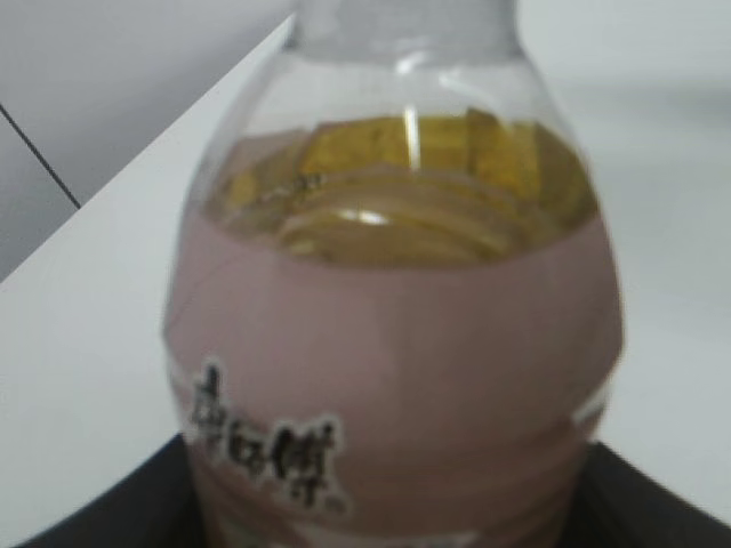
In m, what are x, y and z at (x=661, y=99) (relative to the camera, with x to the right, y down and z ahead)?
(0.219, -0.119, 0.422)

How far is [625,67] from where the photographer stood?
0.457 meters

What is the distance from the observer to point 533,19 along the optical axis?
0.532m

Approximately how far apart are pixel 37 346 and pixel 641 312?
0.363 m

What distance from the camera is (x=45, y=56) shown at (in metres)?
0.484

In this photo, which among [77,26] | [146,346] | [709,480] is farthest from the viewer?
[77,26]

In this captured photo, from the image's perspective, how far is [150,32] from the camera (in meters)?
0.543

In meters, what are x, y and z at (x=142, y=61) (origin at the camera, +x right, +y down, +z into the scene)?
(-0.220, -0.193, 0.550)

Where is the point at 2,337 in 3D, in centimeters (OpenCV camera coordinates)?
(-23.8, 5.1, 36.9)

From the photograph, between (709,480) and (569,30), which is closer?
(709,480)

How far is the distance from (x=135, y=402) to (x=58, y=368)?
0.064 m

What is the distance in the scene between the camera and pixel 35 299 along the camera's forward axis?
1.271 ft

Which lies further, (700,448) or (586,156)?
(586,156)

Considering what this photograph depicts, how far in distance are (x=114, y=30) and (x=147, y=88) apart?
0.203ft

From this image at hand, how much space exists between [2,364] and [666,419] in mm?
378

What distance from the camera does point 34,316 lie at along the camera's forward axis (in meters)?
0.377

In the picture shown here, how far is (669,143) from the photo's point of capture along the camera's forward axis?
38.9 cm

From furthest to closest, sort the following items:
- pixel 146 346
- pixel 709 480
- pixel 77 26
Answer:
pixel 77 26, pixel 146 346, pixel 709 480

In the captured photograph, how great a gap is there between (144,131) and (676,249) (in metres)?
0.494

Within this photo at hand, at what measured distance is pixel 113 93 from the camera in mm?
542

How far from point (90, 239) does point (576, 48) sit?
426mm

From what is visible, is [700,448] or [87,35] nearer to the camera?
[700,448]

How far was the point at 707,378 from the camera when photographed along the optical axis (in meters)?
0.274
